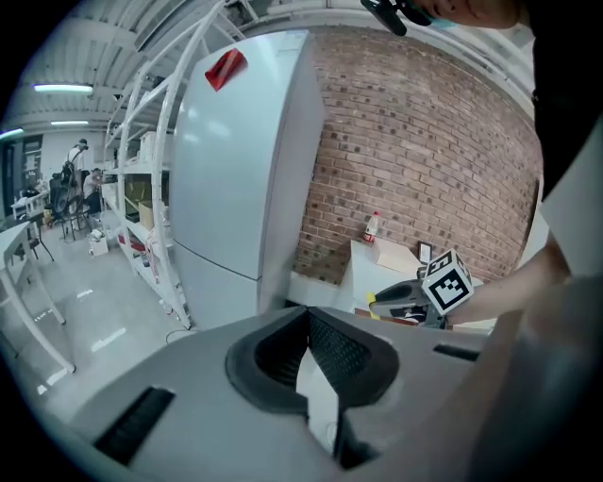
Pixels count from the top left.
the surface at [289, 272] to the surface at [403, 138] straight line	120 centimetres.
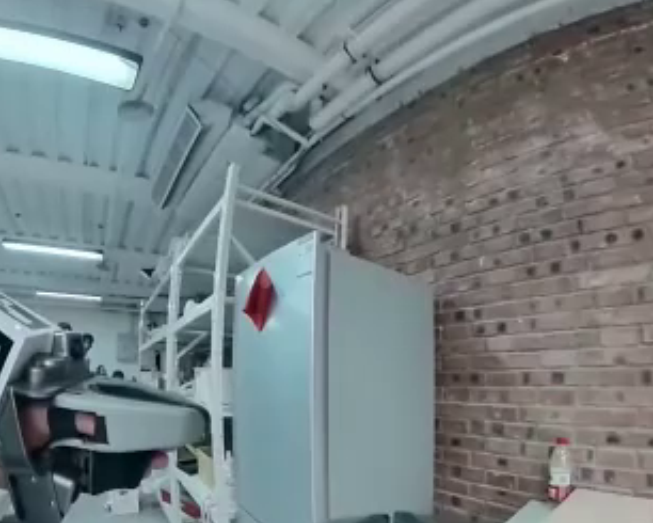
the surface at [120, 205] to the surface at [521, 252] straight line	383 centimetres.
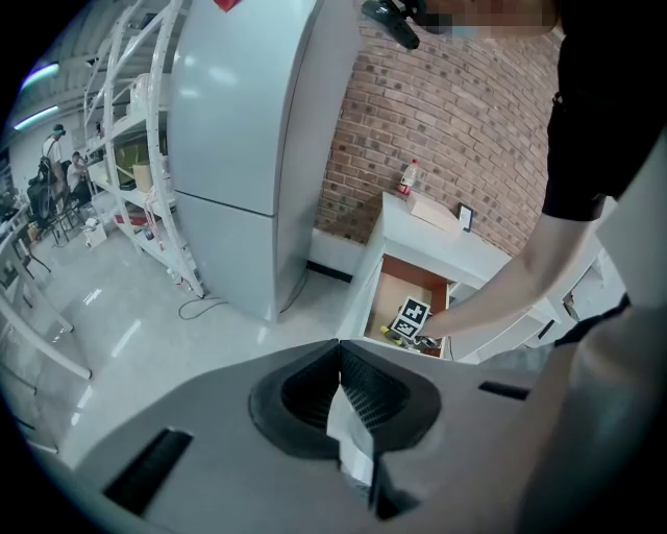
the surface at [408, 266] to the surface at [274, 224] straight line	51 centimetres.
